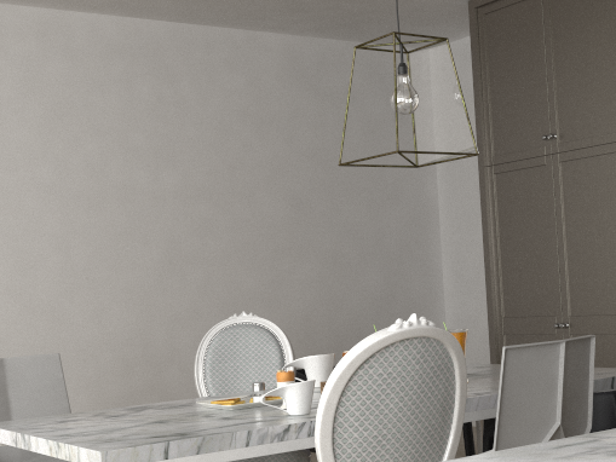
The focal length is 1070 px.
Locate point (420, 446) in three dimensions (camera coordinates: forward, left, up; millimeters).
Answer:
(2134, -226, -434)

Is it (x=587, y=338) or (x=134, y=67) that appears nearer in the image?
(x=587, y=338)

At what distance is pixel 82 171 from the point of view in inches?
219

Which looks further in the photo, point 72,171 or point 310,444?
point 72,171

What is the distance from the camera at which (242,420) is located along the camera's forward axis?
8.69ft

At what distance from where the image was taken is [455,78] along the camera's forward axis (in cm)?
324

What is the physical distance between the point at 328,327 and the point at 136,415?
11.0ft

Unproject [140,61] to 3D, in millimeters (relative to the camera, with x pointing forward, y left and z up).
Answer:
(5763, 866, 888)

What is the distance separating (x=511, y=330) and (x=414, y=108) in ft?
8.12

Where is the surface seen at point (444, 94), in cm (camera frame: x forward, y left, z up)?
(330, -42, 42)

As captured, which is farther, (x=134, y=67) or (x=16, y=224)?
(x=134, y=67)

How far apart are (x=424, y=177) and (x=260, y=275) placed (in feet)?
4.35

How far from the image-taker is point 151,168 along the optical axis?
575cm

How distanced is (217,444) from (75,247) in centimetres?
326

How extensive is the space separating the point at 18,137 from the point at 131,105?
61 centimetres

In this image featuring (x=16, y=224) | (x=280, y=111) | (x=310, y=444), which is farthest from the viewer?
(x=280, y=111)

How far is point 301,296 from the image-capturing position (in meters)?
6.16

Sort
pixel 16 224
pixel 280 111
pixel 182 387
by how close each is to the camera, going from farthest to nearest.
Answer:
pixel 280 111 → pixel 182 387 → pixel 16 224

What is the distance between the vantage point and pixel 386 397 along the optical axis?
2062mm

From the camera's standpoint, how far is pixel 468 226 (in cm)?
650

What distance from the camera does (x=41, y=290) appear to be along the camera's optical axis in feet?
17.7

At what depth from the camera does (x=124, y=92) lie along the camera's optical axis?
5.70 metres

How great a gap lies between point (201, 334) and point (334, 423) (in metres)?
3.84
